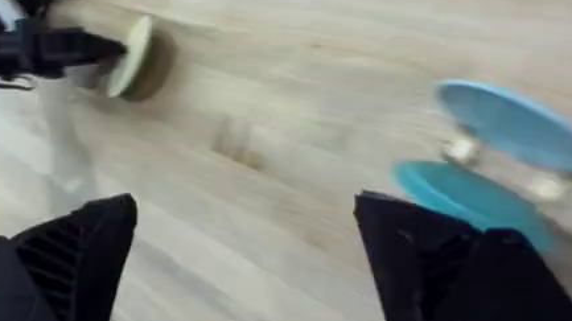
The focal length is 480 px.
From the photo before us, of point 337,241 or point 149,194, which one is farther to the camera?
point 149,194

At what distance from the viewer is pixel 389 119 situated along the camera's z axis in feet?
1.525

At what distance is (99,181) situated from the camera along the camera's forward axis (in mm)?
639

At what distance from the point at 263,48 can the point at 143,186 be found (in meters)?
0.229

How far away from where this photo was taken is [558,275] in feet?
1.256

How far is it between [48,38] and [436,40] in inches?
17.73

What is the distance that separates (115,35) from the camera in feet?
2.196

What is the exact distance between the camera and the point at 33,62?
57.5 centimetres

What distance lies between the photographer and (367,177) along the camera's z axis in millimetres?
464

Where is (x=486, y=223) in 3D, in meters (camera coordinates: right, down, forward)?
(0.123, 0.039, 0.310)

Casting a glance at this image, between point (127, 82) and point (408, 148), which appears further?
point (127, 82)

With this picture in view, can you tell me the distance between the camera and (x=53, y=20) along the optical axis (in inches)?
29.40

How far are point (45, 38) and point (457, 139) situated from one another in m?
0.488

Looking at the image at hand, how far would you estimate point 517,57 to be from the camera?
0.423 metres

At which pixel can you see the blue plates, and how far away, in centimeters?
(522, 124), 32.9 centimeters

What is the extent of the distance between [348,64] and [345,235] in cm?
17.1

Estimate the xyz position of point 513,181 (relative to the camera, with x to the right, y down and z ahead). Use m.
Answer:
(0.181, 0.017, 0.407)
